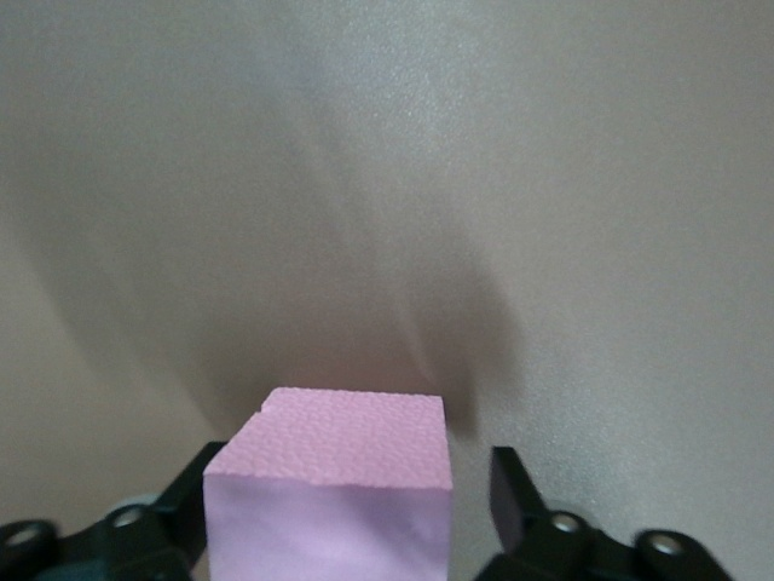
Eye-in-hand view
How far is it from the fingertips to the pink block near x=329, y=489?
roughly 5.7 cm

